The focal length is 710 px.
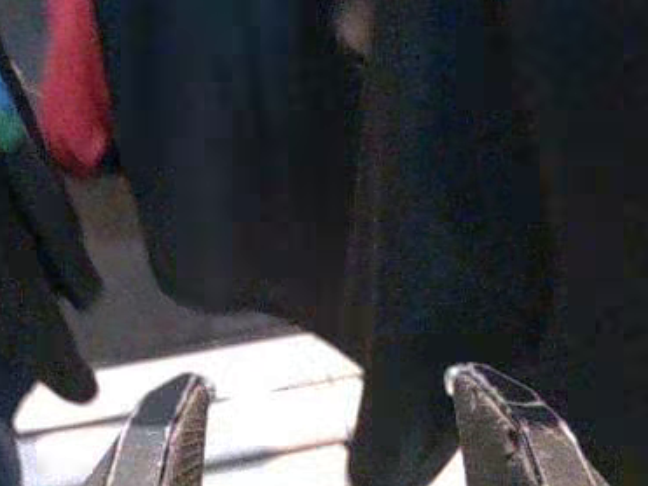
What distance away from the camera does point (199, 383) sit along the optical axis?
0.10m

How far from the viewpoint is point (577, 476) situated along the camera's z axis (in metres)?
0.08

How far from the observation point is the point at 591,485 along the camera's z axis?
0.260ft

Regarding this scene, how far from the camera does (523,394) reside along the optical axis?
0.10m

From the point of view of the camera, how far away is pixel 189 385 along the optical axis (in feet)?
0.33
